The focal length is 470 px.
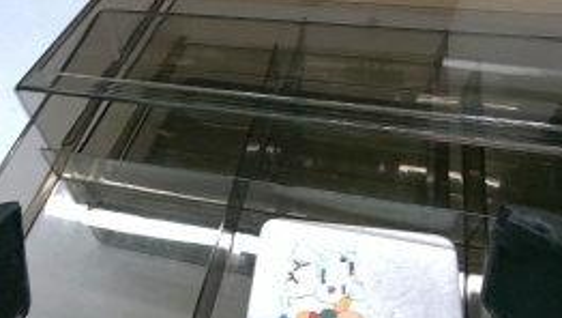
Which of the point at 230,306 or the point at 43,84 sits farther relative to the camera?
the point at 230,306

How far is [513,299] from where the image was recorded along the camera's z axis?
8.8 centimetres

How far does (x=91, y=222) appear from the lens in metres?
0.23

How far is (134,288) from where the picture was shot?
0.690ft

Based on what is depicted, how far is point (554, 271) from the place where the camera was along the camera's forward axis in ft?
0.26

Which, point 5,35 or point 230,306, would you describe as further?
point 5,35

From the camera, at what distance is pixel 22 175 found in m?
0.15

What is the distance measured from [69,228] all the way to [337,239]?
0.509 feet

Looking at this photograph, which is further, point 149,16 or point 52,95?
point 149,16

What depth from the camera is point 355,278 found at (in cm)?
13.7

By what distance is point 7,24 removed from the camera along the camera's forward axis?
1.203 feet

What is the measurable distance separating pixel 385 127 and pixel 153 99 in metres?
0.07

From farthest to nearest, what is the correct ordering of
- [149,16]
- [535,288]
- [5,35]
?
1. [5,35]
2. [149,16]
3. [535,288]

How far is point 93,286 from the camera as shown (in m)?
0.21

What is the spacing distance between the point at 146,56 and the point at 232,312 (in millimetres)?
129

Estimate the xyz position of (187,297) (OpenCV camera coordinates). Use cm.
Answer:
(-4.3, 6.4, 20.8)

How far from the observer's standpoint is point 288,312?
129 millimetres

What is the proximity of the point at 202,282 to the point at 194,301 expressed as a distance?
0.034 feet

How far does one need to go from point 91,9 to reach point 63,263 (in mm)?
122

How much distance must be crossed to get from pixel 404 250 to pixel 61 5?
366 mm

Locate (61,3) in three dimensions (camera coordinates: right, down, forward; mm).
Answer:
(-190, -136, 388)

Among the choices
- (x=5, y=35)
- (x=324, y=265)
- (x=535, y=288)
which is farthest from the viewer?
(x=5, y=35)

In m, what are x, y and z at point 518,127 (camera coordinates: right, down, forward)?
(0.064, -0.008, 0.138)
